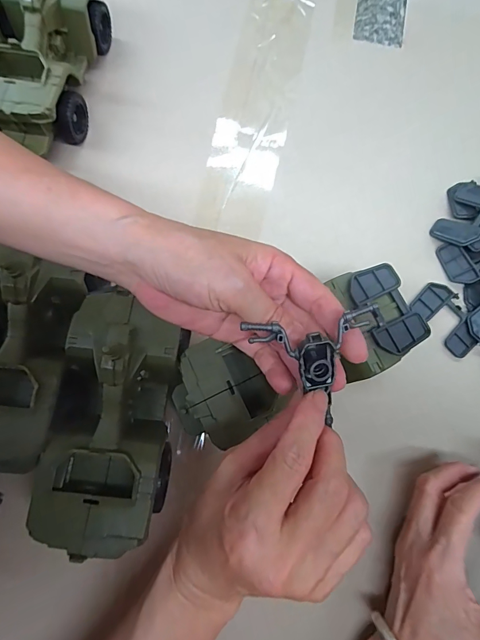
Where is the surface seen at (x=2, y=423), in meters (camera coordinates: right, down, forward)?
(-0.161, 0.070, 0.270)

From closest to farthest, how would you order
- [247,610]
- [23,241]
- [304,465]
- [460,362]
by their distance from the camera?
[304,465]
[23,241]
[247,610]
[460,362]

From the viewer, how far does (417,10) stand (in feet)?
1.413

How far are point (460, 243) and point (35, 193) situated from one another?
13.91 inches

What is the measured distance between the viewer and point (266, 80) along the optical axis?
401mm

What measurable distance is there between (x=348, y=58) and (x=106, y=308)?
0.386m

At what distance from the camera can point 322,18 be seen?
42.9cm

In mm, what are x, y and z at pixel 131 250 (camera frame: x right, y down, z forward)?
(-59, -38, 209)

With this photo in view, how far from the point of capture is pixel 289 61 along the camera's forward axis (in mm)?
410

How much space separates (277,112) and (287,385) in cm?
31.1

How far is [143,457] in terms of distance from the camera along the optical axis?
270mm

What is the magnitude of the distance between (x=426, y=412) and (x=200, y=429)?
0.659ft

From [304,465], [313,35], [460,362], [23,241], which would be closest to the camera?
[304,465]

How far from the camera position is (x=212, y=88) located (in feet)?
1.273

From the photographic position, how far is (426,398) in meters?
0.340

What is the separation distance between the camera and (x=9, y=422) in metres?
0.270

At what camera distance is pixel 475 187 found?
36.5cm

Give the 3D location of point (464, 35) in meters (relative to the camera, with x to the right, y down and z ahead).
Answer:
(0.267, -0.337, 0.422)

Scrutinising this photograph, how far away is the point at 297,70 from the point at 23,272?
35.4 centimetres

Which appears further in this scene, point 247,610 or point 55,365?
point 247,610

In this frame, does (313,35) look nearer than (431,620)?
No

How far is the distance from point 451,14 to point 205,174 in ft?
1.180

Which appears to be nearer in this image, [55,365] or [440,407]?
[55,365]
